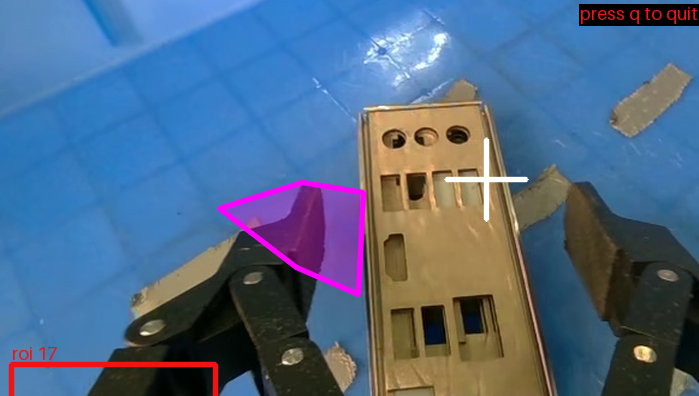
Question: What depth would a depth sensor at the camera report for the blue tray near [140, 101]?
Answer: 20.8 centimeters

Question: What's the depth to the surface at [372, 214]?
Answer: 15.9 centimeters

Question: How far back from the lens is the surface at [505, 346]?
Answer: 13.4 centimeters

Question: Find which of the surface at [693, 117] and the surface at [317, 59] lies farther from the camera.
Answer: The surface at [317, 59]

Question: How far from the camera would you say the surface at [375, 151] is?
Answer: 17.1 centimeters

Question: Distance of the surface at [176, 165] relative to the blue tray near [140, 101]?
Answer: 3.6 centimeters

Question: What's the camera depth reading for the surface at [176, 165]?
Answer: 19.1 centimeters

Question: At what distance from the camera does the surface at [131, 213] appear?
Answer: 18.3 centimeters

